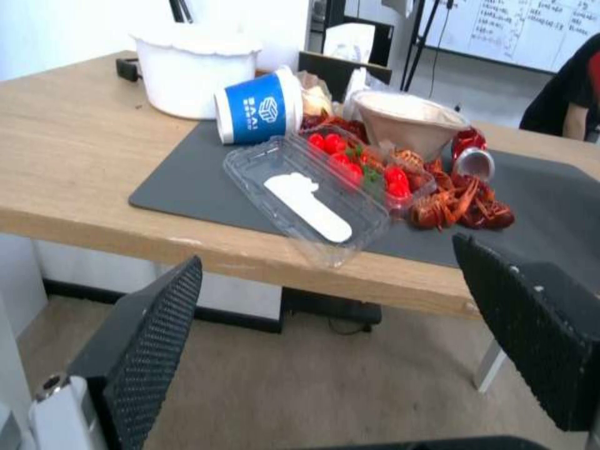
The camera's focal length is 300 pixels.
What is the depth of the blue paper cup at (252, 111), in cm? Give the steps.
Real span ≈ 12.3 cm
Edges: (217, 123), (301, 95)
Span in the image = √((301 − 217)² + (123 − 95)²) = 89 px
Distance = focal length × real span ÷ span in the image = 300 × 12.3 ÷ 89 = 41.5 cm
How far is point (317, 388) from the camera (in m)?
1.044
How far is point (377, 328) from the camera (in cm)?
128.8
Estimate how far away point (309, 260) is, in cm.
27.8
